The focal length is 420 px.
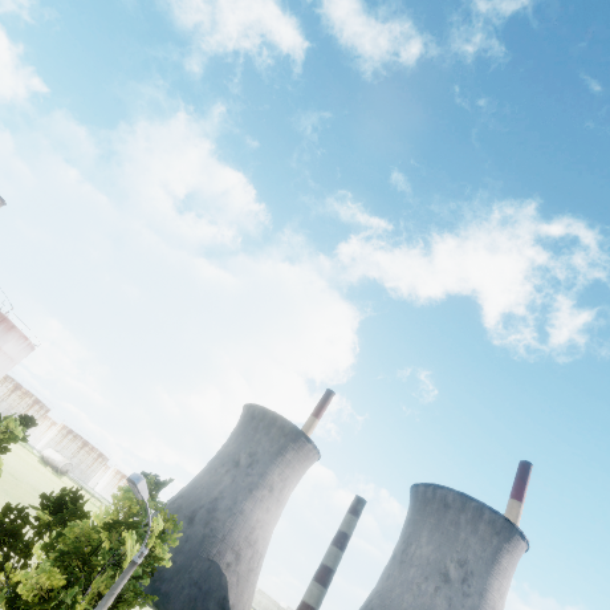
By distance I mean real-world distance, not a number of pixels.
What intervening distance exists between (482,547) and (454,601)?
1061 cm

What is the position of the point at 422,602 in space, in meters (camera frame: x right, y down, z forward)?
(20.38, 50.61, 72.89)

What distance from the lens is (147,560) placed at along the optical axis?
1722 centimetres

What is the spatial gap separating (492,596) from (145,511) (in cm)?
8070

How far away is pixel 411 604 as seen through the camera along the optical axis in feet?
240

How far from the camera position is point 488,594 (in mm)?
74386

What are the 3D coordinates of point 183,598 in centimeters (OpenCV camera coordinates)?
(-2199, 5421, 8146)

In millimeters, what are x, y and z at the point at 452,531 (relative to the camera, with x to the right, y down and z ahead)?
(28125, 42263, 79502)

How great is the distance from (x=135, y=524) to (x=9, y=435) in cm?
1252

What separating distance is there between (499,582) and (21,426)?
3326 inches

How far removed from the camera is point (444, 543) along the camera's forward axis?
7871cm

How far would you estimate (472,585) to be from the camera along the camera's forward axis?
74108 mm

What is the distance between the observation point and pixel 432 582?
74.6 meters

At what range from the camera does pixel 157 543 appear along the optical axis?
59.2ft

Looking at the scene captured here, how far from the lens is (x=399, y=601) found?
74.4 m

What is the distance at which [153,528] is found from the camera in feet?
58.9

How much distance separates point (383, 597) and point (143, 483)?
81.9 meters

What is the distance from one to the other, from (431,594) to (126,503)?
7495 cm
